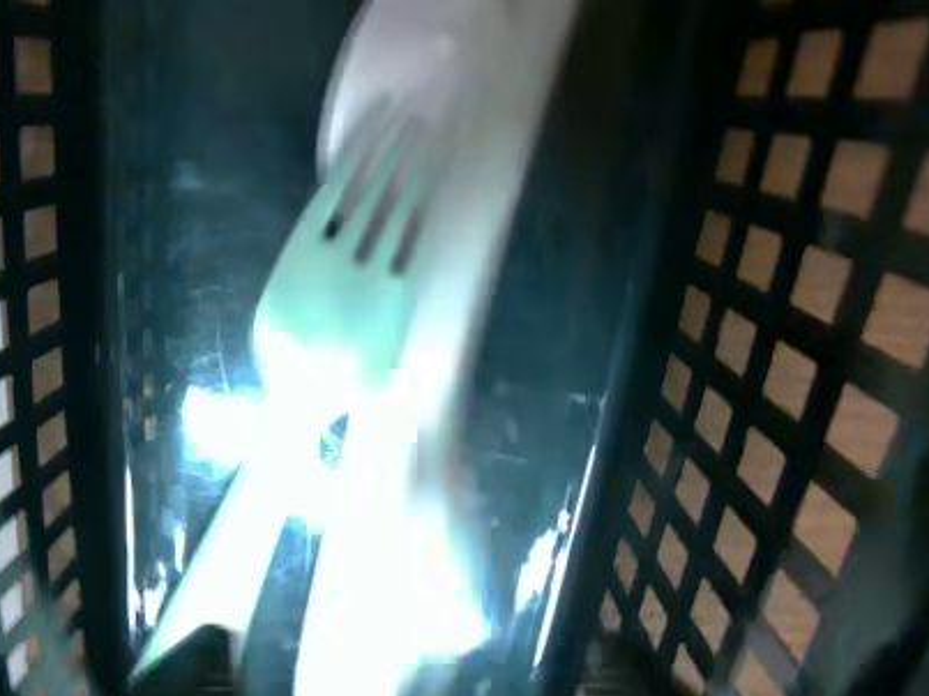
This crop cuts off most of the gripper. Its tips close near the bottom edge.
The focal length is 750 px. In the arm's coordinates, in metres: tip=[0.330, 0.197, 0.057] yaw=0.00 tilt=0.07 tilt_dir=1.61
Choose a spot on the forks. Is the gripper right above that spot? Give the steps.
Forks: pixel (369, 439)
Spot straight below the gripper: (412, 506)
Gap right in the image ≈ -0.007 m
Gap up in the image ≈ 0.017 m
Image right, in the arm's axes = (cos(yaw), sin(yaw)) = (cos(0.00), sin(0.00)) = (1.000, 0.000)
Image up, in the arm's axes = (-sin(yaw), cos(yaw)) = (0.000, 1.000)
Move = gap right × image right + gap up × image up = -0.007 × (1.000, 0.000) + 0.017 × (0.000, 1.000) = (-0.007, 0.017) m
Goal = tip + move = (0.330, 0.197) + (-0.007, 0.017) = (0.323, 0.214) m
Distance to move = √((-0.007)² + 0.017²) = 0.018 m
Lined up (within 0.02 m)? 0.018 < 0.02, so yes
